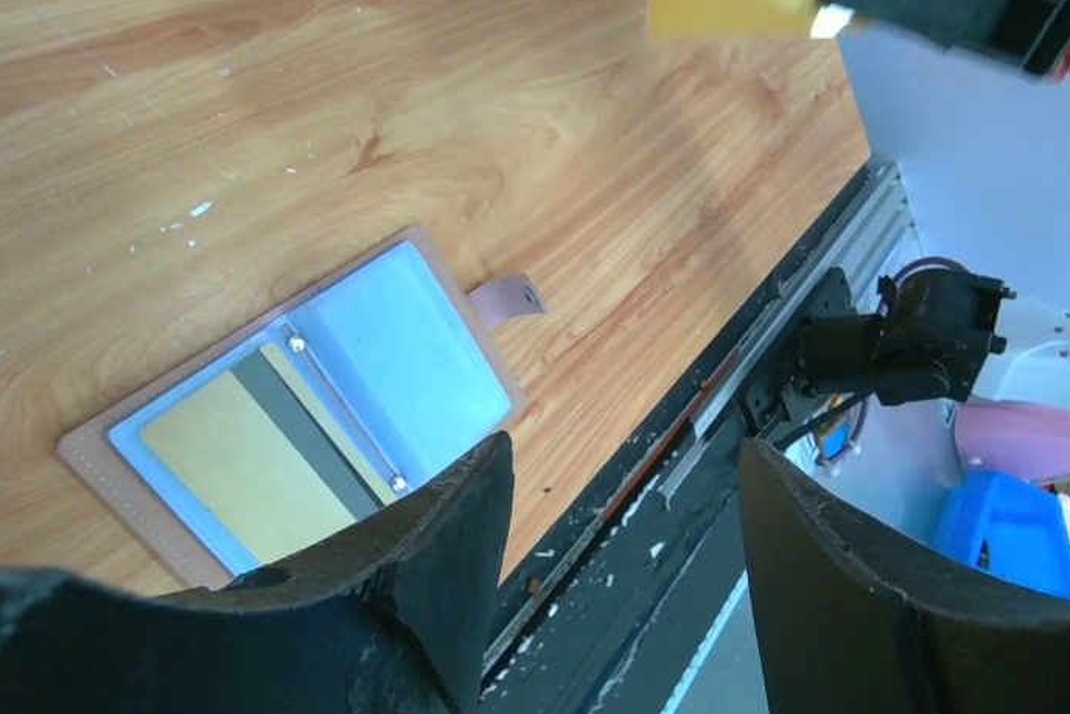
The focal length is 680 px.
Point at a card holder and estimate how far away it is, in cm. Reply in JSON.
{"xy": [310, 420], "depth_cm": 26.2}
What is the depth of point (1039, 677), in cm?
4.6
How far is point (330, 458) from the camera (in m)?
0.267
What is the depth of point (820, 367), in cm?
52.8
